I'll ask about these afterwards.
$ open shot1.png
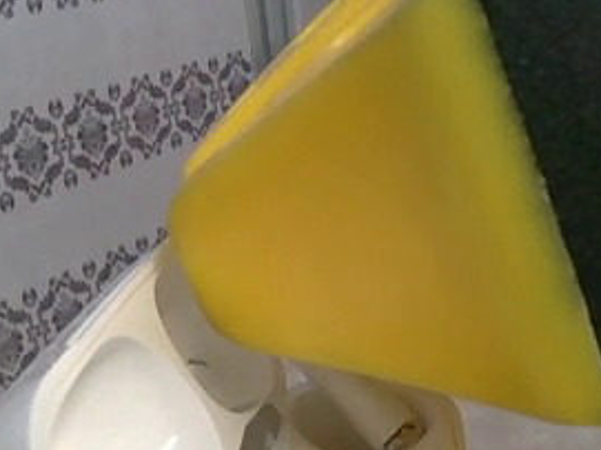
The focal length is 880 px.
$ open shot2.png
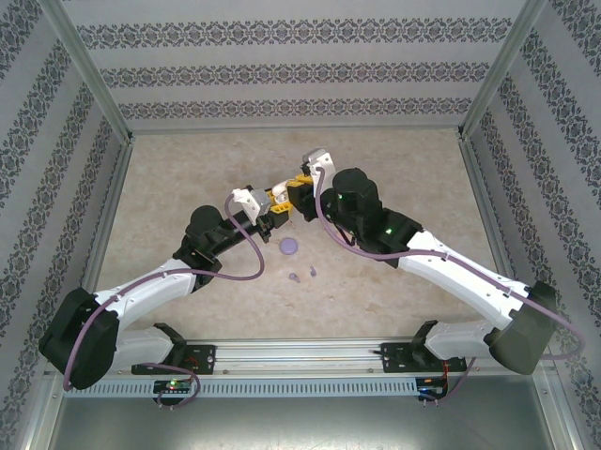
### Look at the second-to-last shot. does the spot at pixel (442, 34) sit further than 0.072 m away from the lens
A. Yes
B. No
B

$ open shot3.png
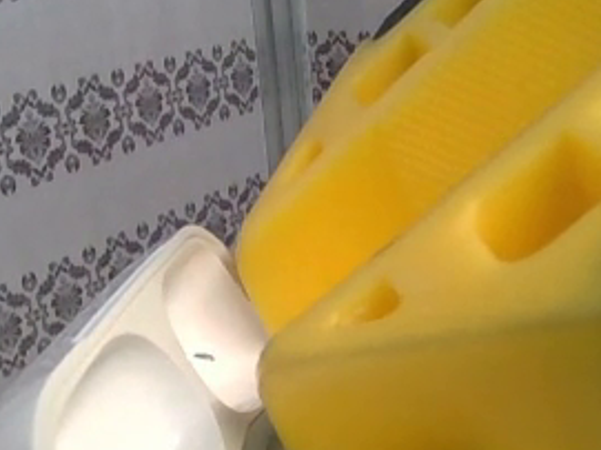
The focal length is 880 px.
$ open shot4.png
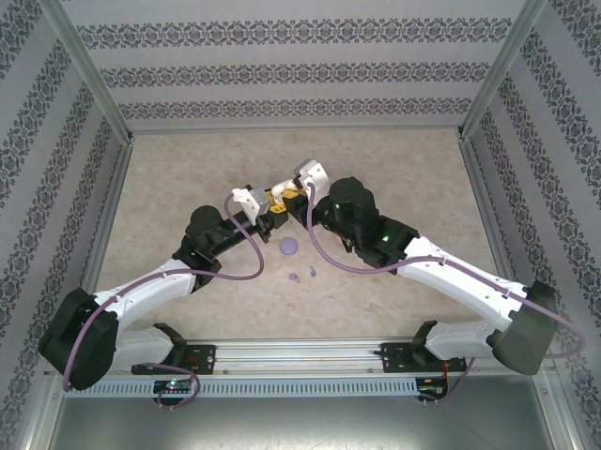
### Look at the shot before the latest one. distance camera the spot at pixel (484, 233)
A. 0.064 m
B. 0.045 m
A

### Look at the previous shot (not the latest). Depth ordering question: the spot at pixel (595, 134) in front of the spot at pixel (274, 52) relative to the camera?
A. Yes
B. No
A

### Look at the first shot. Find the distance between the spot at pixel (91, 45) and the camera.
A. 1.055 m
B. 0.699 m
B

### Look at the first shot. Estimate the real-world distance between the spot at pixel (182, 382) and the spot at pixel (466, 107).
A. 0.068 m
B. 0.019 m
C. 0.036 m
C

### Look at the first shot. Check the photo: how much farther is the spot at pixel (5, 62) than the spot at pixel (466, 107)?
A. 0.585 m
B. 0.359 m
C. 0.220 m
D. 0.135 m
A

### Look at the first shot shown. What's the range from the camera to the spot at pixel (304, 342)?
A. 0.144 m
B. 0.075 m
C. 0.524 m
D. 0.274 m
B

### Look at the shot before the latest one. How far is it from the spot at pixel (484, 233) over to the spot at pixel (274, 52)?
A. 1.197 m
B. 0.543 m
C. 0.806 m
C

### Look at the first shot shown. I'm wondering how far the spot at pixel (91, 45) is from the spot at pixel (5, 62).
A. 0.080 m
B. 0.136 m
A

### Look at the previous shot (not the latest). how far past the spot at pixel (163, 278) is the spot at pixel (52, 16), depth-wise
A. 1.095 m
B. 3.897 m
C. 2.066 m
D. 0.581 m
D

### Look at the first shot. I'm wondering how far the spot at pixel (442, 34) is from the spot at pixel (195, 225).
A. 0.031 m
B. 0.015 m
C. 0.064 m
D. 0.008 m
A

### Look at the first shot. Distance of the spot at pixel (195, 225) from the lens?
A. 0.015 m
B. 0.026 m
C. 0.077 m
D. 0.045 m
C

